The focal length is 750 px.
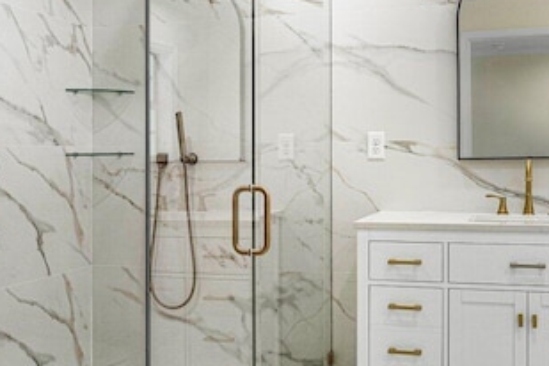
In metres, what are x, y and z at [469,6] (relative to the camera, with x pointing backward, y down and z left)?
(-3.23, -0.77, -0.86)

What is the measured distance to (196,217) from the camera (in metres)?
2.04

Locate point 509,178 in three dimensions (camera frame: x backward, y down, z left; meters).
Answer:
(-3.22, -0.02, -1.02)

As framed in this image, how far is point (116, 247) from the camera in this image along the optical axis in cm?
171

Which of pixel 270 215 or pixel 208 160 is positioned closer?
pixel 208 160

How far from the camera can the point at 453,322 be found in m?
2.82

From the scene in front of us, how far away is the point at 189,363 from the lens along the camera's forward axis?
1.98 meters

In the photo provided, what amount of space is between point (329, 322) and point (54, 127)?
2.10 meters

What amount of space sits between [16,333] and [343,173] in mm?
2054

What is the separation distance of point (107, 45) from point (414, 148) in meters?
1.96

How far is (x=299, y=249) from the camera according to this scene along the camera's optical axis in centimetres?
296

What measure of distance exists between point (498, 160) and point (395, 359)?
984 mm

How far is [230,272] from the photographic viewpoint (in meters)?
2.25

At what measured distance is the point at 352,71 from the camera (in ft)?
11.2

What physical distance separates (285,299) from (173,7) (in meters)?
1.30

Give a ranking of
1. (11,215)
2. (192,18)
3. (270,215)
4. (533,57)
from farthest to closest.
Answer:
(533,57) → (270,215) → (192,18) → (11,215)

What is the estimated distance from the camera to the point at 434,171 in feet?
10.9

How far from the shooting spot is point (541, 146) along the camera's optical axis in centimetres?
313

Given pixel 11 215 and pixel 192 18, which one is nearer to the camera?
pixel 11 215

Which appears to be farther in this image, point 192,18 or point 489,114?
point 489,114

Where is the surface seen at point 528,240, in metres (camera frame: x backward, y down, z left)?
(-2.73, 0.21, -0.94)

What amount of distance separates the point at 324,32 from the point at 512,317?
1.44 meters

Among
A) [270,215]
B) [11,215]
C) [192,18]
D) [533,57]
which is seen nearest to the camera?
[11,215]
